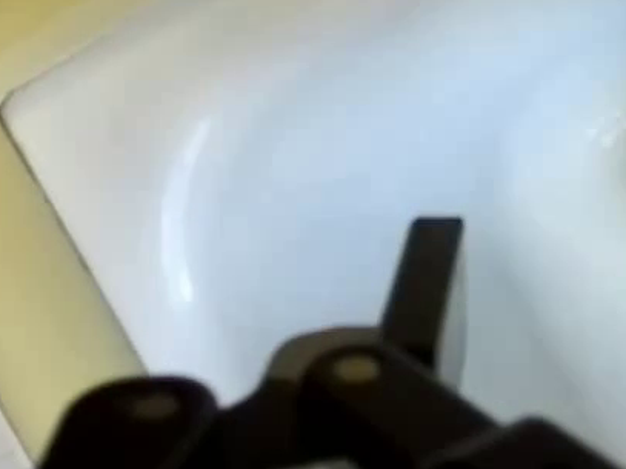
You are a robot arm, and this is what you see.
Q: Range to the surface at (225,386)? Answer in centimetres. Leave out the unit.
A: 27.3
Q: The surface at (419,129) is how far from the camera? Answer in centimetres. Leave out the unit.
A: 33.9
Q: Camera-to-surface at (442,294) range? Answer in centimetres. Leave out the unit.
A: 13.3
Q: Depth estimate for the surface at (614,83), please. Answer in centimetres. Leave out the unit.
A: 34.7
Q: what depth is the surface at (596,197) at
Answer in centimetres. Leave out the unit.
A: 36.1
